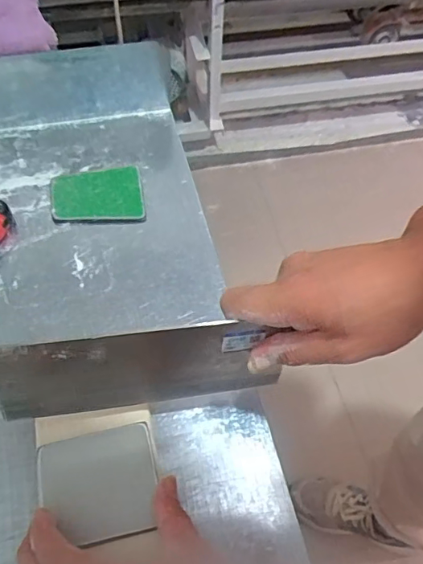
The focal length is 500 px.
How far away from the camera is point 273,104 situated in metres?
1.936

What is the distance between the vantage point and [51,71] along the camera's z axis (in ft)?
2.066

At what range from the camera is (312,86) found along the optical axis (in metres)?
1.759

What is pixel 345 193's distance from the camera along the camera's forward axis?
215.4 cm

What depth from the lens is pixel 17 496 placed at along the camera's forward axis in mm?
384

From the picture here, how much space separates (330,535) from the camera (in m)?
1.159

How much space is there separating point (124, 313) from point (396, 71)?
5.691 feet

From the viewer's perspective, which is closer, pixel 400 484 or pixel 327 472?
pixel 400 484

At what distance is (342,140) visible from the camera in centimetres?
192.3

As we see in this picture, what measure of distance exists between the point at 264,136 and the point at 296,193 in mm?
267

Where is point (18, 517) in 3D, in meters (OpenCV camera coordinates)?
(-0.145, 0.178, 0.378)

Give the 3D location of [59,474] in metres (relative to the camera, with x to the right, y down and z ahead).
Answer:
(-0.112, 0.142, 0.371)

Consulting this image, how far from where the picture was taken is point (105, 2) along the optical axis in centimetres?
125.0

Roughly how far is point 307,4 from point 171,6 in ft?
2.336

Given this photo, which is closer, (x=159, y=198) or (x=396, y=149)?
(x=159, y=198)

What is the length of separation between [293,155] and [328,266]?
1.627m

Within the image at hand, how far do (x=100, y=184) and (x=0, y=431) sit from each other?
0.900ft

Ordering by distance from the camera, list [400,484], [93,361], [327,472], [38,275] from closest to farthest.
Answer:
1. [93,361]
2. [38,275]
3. [400,484]
4. [327,472]

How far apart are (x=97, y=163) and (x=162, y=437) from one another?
1.065ft

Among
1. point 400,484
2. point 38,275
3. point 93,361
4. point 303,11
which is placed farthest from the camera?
point 303,11

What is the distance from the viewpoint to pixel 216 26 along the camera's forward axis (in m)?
1.407

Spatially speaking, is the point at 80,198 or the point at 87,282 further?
the point at 80,198

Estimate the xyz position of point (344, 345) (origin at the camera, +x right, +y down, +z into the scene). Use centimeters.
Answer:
(8.2, 3.9, 31.1)
